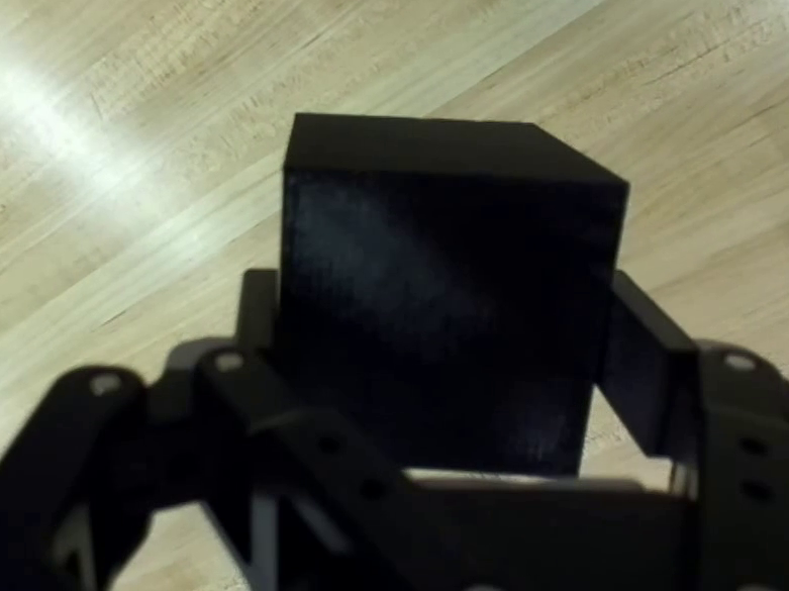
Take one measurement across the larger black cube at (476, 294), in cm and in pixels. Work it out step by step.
Physical span ≈ 6.4 cm
Opposite edges: (281, 283), (611, 303)
Span in pixels = √((611 − 281)² + (303 − 283)²) = 331 px
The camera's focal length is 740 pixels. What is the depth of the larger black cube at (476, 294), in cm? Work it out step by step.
Distance = focal length × physical span ÷ span in pixels = 740 × 6.4 ÷ 331 = 14.3 cm
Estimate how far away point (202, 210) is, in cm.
36.2
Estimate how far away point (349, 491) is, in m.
0.084
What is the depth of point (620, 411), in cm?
14.6
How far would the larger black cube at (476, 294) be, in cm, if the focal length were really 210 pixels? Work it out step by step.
Distance = focal length × physical span ÷ span in pixels = 210 × 6.4 ÷ 331 = 4.1 cm
